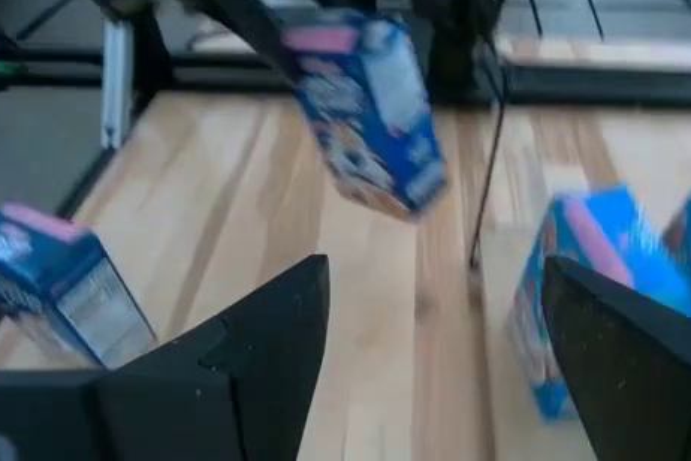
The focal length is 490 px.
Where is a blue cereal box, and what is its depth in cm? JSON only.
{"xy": [362, 95], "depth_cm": 27.2}
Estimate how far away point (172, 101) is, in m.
0.59
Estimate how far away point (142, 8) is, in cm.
26.8
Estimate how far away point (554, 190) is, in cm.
48.9
